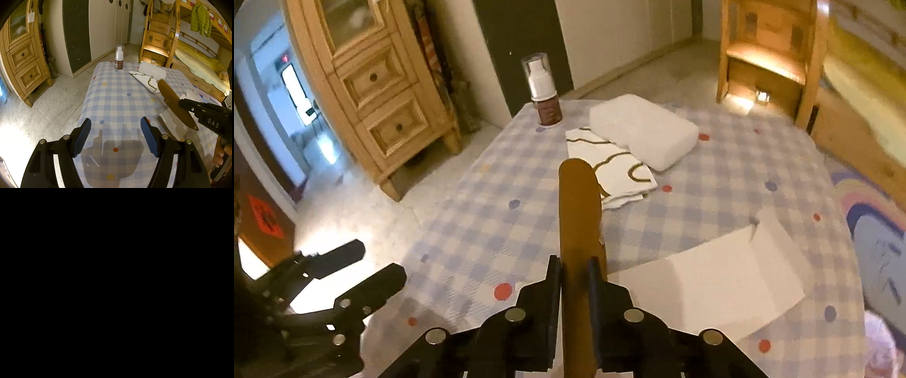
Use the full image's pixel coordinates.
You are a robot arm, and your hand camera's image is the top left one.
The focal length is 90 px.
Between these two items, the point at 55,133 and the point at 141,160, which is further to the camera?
the point at 55,133

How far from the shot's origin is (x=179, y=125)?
6.95 inches

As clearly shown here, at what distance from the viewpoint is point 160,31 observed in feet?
4.188

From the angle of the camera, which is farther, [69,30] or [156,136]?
[69,30]

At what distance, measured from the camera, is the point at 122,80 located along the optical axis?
0.289 meters

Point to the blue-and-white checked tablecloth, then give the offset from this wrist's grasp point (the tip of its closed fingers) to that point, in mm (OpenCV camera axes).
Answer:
(116, 101), offset (1, -26, 96)

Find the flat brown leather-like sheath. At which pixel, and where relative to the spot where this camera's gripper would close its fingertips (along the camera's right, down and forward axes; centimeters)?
(173, 104), offset (13.0, -2.1, 3.8)

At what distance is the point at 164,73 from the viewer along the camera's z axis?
28.3 centimetres

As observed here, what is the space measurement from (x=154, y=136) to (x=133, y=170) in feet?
0.329

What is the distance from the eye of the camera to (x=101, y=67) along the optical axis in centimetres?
35.5

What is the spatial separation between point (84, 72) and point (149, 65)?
978mm

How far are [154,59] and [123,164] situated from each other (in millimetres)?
1517

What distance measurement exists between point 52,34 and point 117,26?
4.228 ft

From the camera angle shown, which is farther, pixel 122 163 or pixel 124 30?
pixel 124 30

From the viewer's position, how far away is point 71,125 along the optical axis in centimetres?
60.7

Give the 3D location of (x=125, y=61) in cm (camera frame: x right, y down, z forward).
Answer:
(15.5, -60.8, 137.7)

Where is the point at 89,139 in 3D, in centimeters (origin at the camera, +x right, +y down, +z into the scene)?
(-5.1, 8.3, 15.7)

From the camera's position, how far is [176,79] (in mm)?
322

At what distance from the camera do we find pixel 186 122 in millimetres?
141
